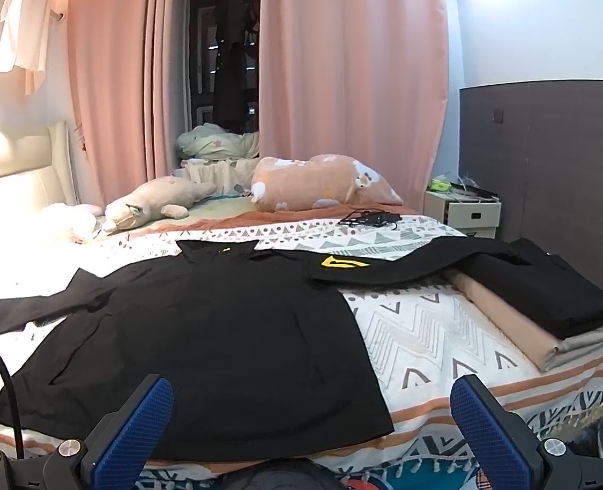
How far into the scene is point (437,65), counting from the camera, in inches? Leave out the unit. 72.8
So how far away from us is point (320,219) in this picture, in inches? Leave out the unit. 48.5
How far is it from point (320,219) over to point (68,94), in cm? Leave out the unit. 171.8
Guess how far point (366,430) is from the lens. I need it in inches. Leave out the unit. 11.7
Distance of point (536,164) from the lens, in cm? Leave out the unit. 156.9
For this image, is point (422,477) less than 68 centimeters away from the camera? yes
